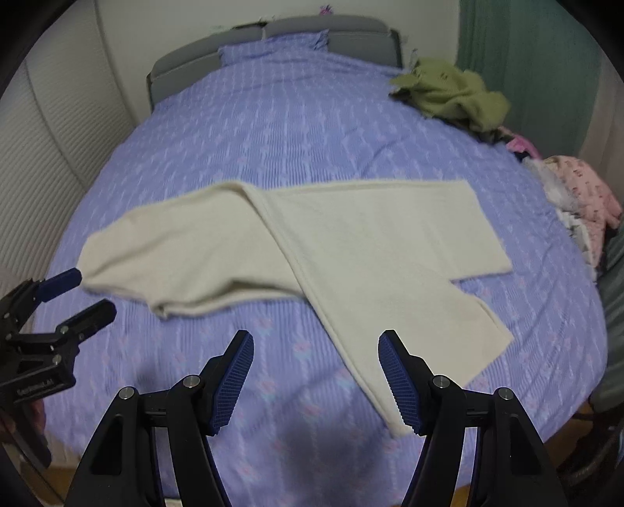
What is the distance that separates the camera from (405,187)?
16.96 inches

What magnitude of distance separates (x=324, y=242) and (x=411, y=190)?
215 millimetres

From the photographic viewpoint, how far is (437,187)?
42.8cm

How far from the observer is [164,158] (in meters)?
0.591

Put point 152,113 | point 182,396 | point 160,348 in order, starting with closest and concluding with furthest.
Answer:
point 182,396 < point 160,348 < point 152,113

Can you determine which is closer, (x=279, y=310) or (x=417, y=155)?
(x=279, y=310)

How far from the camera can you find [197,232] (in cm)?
40.0

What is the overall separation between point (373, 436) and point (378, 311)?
168mm

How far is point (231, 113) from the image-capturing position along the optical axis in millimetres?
709

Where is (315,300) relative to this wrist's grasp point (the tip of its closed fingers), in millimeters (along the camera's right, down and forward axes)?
(0, 7, 194)

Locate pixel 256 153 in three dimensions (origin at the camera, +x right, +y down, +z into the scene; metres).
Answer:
(-0.140, -0.278, 0.525)

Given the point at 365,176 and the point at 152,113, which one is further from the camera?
the point at 152,113

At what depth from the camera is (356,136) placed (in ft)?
1.773

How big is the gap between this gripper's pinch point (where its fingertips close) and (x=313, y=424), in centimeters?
19.8

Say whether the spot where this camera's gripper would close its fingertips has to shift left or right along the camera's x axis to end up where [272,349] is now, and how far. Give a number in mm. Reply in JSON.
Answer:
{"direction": "left", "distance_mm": 56}

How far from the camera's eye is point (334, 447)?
234 mm

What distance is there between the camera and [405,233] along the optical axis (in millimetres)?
375

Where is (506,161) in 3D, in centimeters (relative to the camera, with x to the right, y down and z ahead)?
(57.6, -32.1, 49.2)

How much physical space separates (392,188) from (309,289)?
0.857ft

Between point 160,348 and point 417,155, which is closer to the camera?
point 160,348

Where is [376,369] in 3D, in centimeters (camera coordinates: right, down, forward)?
(7.7, 12.6, 27.5)

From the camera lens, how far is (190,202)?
17.37 inches

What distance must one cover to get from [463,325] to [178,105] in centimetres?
155.5

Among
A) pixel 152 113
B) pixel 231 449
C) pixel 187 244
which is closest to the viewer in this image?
pixel 231 449

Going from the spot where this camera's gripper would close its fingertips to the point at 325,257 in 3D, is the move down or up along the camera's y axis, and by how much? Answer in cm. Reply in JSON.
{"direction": "up", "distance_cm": 5.3}

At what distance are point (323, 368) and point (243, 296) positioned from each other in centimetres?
14.8

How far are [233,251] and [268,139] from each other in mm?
360
